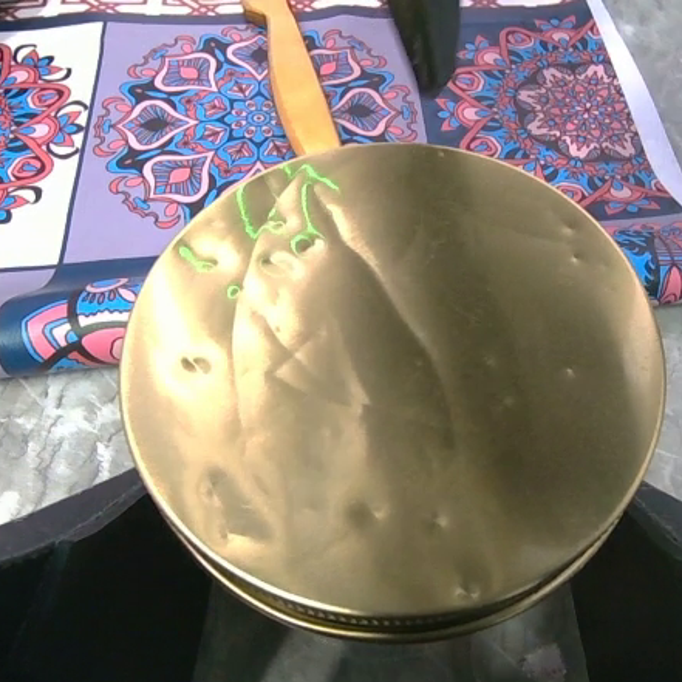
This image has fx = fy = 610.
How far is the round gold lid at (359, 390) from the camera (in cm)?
8.6
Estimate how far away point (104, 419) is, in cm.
15.6
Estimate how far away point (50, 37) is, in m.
0.225
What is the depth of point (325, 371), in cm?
8.4
